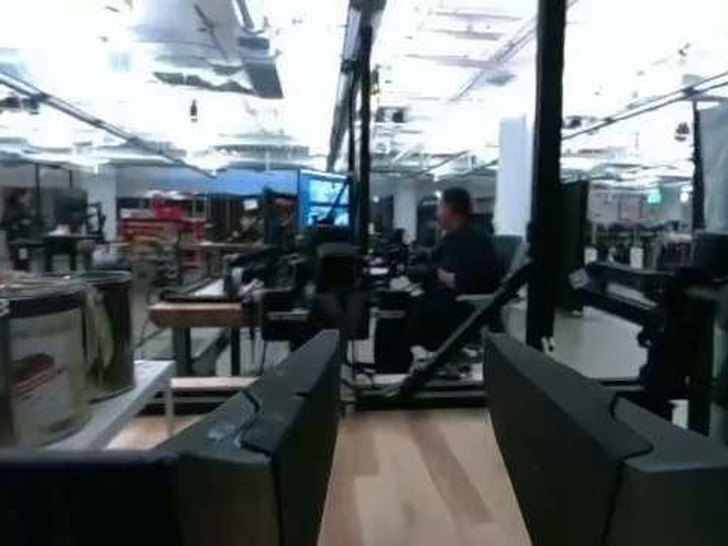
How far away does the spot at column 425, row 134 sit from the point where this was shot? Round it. It's roughly 468 centimeters from the lens.
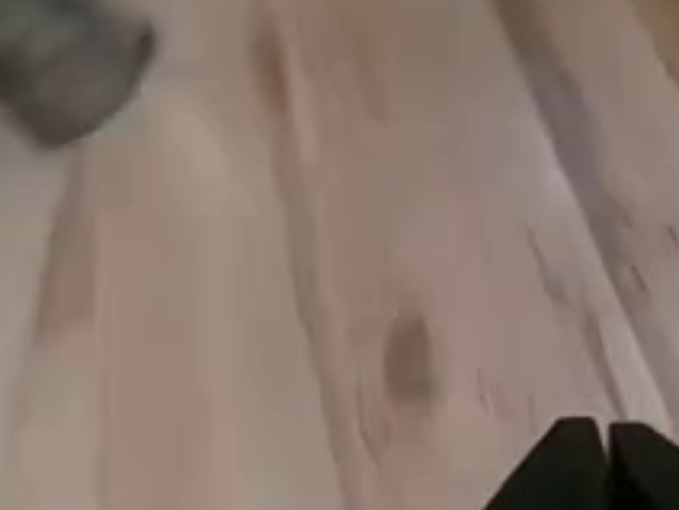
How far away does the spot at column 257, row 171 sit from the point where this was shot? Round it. It's roughly 41 centimeters from the lens.
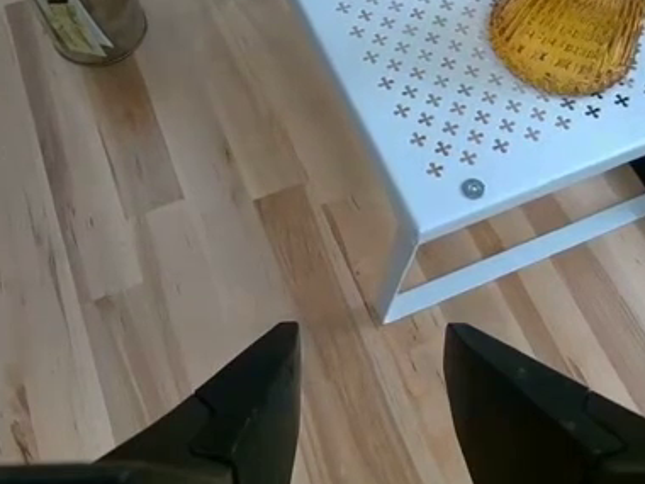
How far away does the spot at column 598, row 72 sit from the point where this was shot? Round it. It's roughly 24 centimeters from the lens.
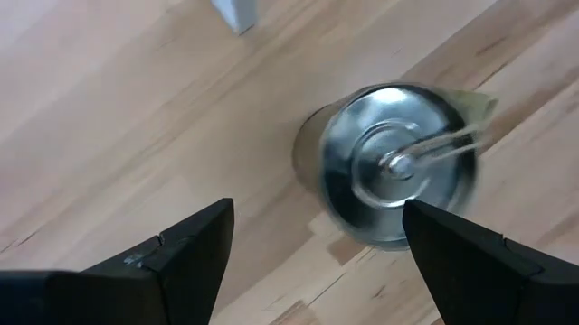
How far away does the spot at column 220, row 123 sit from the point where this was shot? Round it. It's roughly 21 centimeters from the lens.
